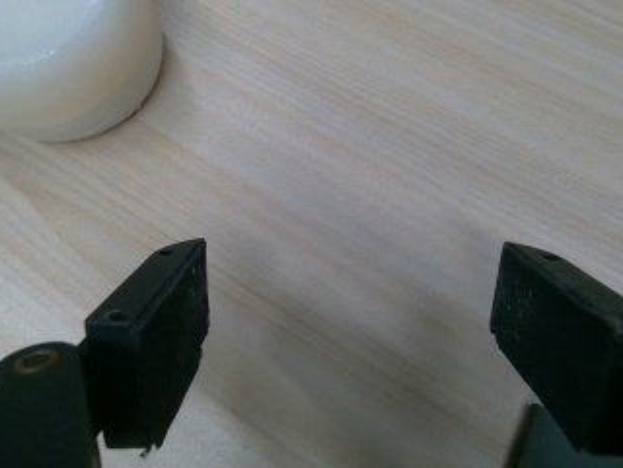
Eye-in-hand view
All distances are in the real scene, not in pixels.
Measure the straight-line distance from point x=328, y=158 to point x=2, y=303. 4.2 in or so.
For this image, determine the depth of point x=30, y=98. Approximately 4.3 in.
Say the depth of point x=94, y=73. 4.4 in or so.
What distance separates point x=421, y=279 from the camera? About 4.9 in from the camera.
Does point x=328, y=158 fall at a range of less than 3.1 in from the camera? no
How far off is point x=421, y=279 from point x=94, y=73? Approximately 4.2 in.
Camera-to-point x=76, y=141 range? 5.4 in, roughly.
